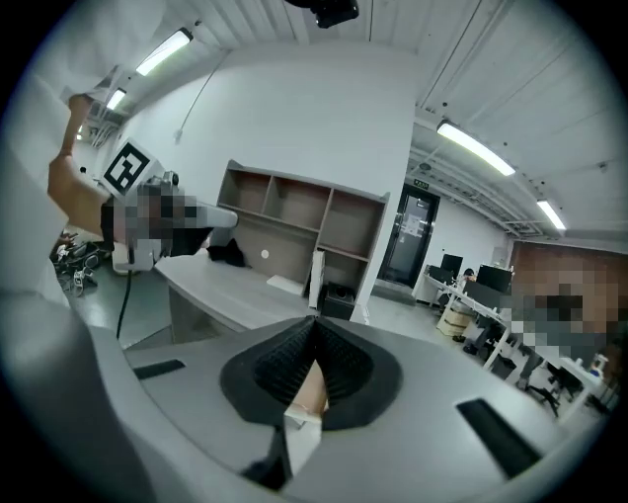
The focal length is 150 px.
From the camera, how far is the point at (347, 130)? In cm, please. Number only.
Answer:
69.9
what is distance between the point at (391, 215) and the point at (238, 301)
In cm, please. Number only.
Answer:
82.3
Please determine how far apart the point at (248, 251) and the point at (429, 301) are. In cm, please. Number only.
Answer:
431.6
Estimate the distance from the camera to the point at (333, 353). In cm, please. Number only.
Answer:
8.8
